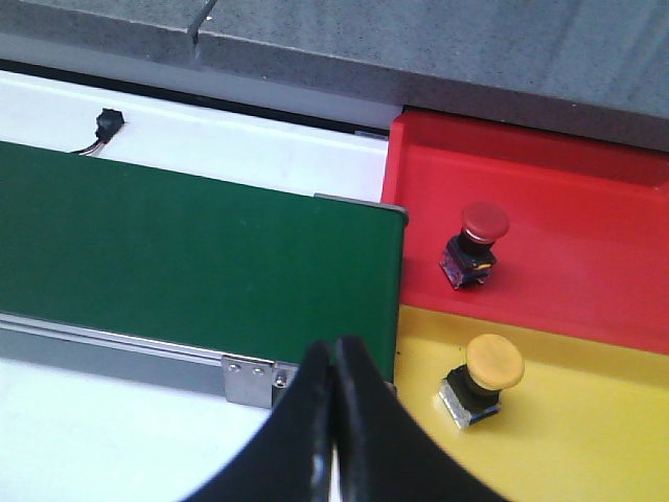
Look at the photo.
- How far does the yellow tray seen at (579, 433) lie from the point of view of this shot?
A: 0.387 meters
B: 0.826 meters
C: 0.265 meters
D: 0.566 meters
- A
- Is the yellow button more than 0.02 meters wide, edge to edge?
A: Yes
B: No
- A
- Range to the yellow button?
A: 0.650 meters
B: 0.334 meters
C: 1.267 meters
D: 0.171 meters
- B
- Along the viewing direction, how far away is the red tray seen at (581, 271)?
A: 0.283 meters
B: 0.164 meters
C: 0.095 meters
D: 0.487 meters
- D
